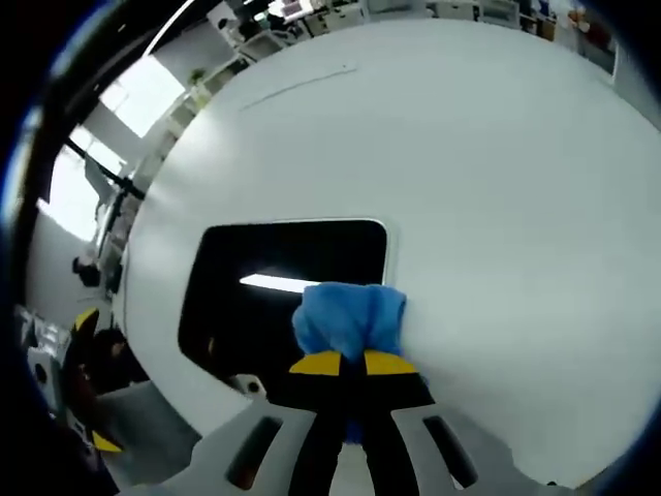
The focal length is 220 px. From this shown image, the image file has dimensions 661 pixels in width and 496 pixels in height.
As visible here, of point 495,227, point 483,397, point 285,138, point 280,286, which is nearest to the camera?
point 483,397

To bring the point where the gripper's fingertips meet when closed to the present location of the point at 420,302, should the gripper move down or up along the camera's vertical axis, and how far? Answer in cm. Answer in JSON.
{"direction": "up", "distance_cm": 2.4}

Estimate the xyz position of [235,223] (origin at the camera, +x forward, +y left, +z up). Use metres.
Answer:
(0.216, 0.117, 0.032)

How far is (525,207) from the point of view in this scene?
12.4 cm

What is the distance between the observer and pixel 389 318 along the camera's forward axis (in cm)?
11.2

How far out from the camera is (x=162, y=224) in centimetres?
32.8

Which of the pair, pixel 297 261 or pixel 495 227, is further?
pixel 297 261

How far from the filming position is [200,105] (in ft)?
8.438

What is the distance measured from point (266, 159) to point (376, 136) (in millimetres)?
141

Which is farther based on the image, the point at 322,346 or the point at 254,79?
the point at 254,79

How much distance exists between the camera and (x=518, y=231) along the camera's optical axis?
0.122 m

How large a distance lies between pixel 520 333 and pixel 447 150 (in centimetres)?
16.0

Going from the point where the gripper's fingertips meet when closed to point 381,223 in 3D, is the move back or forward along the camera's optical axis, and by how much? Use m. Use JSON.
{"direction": "forward", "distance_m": 0.028}

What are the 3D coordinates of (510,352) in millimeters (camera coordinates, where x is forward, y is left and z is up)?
(98, -107, -64)

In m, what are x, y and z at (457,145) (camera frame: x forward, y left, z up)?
(0.164, -0.105, 0.100)

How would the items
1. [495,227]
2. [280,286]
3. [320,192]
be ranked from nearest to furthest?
[495,227]
[280,286]
[320,192]

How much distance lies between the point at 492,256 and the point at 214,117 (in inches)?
28.34

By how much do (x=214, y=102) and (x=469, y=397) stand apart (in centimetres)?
102.0

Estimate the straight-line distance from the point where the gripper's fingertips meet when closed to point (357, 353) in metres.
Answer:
0.029

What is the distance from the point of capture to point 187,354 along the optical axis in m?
0.181

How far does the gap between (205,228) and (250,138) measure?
6.41 inches

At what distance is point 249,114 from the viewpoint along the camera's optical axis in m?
0.351

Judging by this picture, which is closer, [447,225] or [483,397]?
[483,397]

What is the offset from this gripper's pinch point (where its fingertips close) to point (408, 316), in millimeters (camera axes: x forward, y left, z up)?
(5, -31, 15)

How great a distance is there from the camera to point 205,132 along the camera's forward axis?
0.436 metres

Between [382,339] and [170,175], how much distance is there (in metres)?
0.641

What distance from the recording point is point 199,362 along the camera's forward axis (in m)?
0.171
